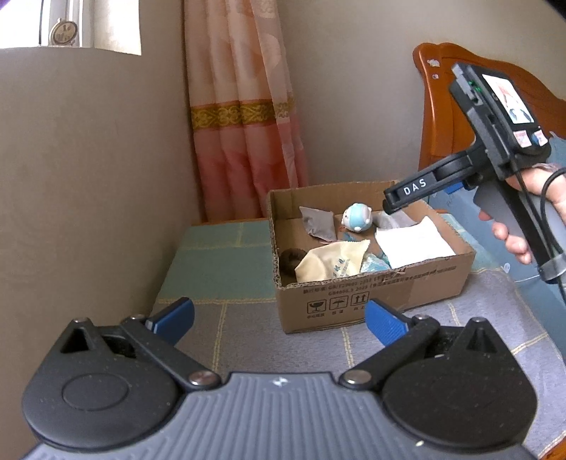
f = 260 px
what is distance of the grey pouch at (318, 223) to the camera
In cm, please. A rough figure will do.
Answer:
43 centimeters or so.
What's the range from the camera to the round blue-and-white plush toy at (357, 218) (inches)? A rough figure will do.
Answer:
16 inches.
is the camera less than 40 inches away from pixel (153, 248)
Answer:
Yes
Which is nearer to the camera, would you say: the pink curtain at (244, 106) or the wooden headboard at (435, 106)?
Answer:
The pink curtain, it seems.
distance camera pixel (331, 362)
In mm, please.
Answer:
Estimated at 258 millimeters.
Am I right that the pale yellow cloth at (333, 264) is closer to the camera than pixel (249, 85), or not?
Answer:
Yes
